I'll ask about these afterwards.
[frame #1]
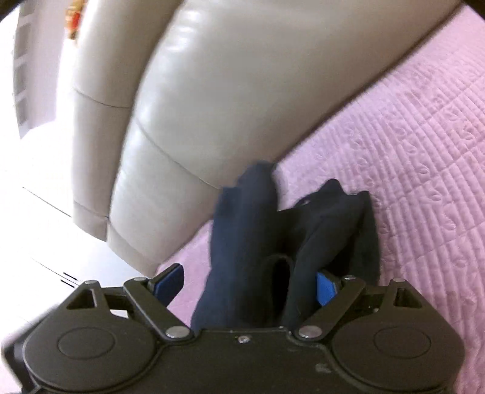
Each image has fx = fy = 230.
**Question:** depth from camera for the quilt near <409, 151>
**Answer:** The photo places the quilt near <409, 151> at a depth of 8.7 inches.

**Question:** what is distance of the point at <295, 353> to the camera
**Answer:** The z-distance from the camera to the point at <295, 353> is 1.8 inches.

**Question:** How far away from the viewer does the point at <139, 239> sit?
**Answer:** The distance from the camera to the point at <139, 239> comes out to 33.6 inches.

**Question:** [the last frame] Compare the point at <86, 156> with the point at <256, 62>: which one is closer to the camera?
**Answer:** For the point at <86, 156> versus the point at <256, 62>, closer to the camera is the point at <256, 62>.

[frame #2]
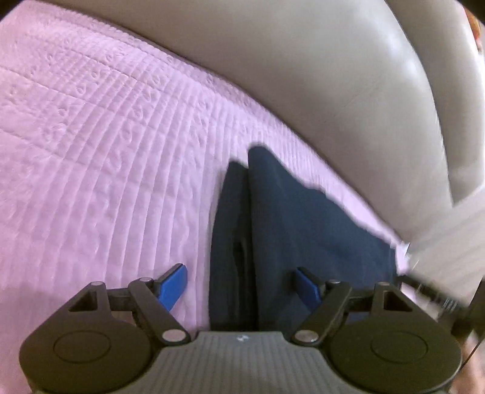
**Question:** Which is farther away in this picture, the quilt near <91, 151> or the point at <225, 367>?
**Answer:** For the quilt near <91, 151> versus the point at <225, 367>, the deeper object is the quilt near <91, 151>.

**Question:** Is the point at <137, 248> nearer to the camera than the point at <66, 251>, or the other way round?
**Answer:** Comparing the point at <66, 251> and the point at <137, 248>, the smaller distance from the camera belongs to the point at <66, 251>.

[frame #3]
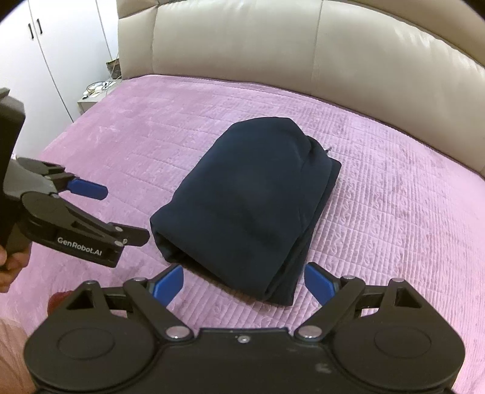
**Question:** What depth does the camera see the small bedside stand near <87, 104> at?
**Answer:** By my estimate, the small bedside stand near <87, 104> is 42.5 inches from the camera.

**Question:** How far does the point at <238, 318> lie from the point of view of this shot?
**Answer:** The point at <238, 318> lies at roughly 12.5 inches from the camera.

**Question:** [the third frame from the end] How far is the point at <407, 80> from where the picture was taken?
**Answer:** The camera is separated from the point at <407, 80> by 9.8 inches.

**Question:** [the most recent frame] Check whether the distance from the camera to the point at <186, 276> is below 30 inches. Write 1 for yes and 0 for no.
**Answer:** 1

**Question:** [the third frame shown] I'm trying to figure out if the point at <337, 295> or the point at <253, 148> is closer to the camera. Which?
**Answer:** In the comparison between the point at <337, 295> and the point at <253, 148>, the closer to the camera is the point at <337, 295>.

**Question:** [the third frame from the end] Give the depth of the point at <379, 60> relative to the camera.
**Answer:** The camera is separated from the point at <379, 60> by 11.1 inches.

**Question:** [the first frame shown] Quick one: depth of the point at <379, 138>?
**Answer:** Measured from the camera, the point at <379, 138> is 10.9 inches away.

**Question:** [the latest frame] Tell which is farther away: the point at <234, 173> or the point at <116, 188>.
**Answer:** Between the point at <234, 173> and the point at <116, 188>, the object deeper in the scene is the point at <116, 188>.

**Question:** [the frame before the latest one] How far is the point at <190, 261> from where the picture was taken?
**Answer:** Seen from the camera, the point at <190, 261> lies at a depth of 6.3 inches.

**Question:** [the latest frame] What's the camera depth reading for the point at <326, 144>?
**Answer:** The depth at the point at <326, 144> is 21.2 inches.

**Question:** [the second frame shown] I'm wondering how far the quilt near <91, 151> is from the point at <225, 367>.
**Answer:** The Euclidean distance from the point at <225, 367> to the quilt near <91, 151> measures 6.6 inches.

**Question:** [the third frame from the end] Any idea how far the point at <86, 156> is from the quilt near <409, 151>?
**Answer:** The distance from the point at <86, 156> to the quilt near <409, 151> is 32.4 inches.

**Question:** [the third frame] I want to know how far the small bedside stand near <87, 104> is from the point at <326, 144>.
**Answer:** Going straight from the small bedside stand near <87, 104> to the point at <326, 144> covers 57.8 inches.

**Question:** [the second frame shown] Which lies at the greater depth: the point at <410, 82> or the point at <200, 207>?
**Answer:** Checking the point at <410, 82> against the point at <200, 207>, the farther from the camera turns out to be the point at <410, 82>.

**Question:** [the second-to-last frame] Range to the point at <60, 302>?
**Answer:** The distance from the camera to the point at <60, 302> is 3.4 inches.

